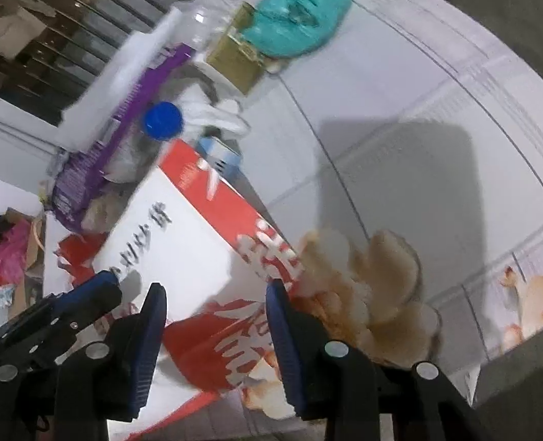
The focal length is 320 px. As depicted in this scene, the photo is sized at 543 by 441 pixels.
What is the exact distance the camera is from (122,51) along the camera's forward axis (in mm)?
260

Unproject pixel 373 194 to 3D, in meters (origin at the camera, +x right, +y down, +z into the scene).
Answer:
(0.058, -0.014, 0.171)

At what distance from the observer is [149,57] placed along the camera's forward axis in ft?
0.723

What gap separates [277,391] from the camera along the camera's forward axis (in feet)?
0.523

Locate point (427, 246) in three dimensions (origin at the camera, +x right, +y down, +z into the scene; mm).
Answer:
(79, 13, 145)

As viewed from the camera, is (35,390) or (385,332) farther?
(385,332)

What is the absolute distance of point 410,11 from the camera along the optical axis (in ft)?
0.615

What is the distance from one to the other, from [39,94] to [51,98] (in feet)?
0.397

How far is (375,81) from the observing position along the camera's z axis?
191mm

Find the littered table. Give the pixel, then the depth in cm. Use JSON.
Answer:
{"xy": [448, 92], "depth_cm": 15.7}

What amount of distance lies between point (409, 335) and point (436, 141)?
10.2 centimetres

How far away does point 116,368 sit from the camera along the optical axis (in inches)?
2.88

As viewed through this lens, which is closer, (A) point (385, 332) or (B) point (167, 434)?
(A) point (385, 332)

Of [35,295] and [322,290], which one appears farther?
[35,295]

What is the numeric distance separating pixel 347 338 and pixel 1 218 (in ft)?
5.397

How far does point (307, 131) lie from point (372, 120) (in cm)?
4.8

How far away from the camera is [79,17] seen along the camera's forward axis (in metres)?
1.671

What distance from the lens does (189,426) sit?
0.184 metres
